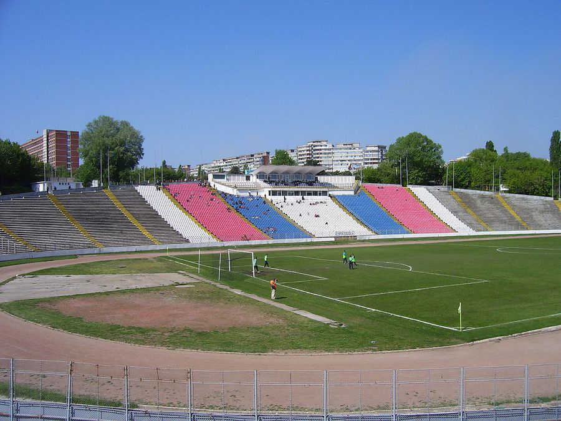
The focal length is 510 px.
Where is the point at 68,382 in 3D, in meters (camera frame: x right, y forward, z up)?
(-5.58, 13.41, -4.52)

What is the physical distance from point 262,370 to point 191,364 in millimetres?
2748

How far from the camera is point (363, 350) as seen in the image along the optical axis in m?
20.3

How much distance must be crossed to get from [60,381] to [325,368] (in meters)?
8.88

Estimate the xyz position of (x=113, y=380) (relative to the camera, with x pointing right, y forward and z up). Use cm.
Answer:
(-542, 1655, -551)

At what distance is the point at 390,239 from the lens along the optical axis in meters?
79.7

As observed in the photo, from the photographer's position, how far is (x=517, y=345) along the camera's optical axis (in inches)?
825

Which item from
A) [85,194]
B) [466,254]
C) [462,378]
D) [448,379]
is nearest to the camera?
[462,378]

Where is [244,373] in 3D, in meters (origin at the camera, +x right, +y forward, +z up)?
(-1.22, 17.34, -5.57)

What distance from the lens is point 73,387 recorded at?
1606cm

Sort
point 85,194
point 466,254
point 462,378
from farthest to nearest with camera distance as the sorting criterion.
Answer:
point 85,194 > point 466,254 > point 462,378

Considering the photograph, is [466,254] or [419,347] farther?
[466,254]

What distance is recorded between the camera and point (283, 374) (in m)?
17.2

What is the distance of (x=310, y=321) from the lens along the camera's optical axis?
83.5 feet

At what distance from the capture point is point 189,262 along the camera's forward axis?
52250 millimetres

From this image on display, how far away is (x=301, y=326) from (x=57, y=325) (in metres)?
11.9

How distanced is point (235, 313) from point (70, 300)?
1100 cm

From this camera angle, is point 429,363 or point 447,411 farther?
point 429,363

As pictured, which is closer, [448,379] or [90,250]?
[448,379]

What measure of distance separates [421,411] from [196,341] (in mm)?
10800

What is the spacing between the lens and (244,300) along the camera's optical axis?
31375mm

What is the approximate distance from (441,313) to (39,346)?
19447mm

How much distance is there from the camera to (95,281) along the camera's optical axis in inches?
1534
